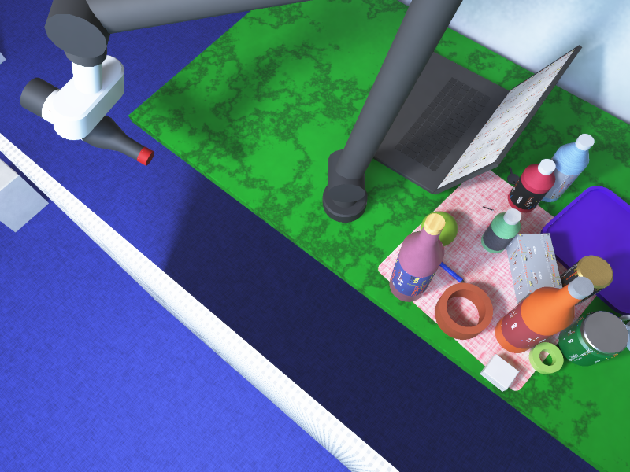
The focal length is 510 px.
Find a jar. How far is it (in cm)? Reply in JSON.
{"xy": [594, 338], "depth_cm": 90.4}
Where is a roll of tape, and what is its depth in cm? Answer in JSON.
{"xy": [473, 297], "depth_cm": 102.6}
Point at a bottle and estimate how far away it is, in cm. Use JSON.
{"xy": [541, 315], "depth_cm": 82.7}
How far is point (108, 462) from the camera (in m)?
1.74
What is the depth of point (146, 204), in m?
2.15
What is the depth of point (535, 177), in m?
1.03
